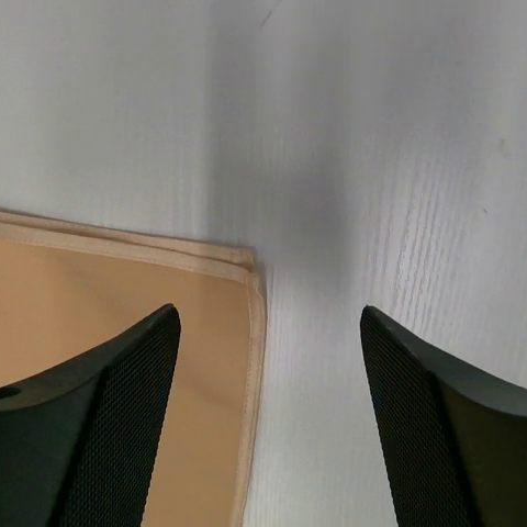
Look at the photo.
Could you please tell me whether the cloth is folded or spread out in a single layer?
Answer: The cloth appears to be folded, as a second layer shows along its edge.
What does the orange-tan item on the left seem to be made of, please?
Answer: It seems to be made of fabric, with a stitched hem along its edges.
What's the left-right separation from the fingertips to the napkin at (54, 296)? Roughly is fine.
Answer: Left by 0.11 metres
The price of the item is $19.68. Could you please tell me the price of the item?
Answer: The price of the item is $19.68.
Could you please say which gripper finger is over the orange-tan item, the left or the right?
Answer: The left gripper finger is over the orange-tan item.
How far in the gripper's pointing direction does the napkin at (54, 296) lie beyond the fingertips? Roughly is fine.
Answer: About 0.05 metres
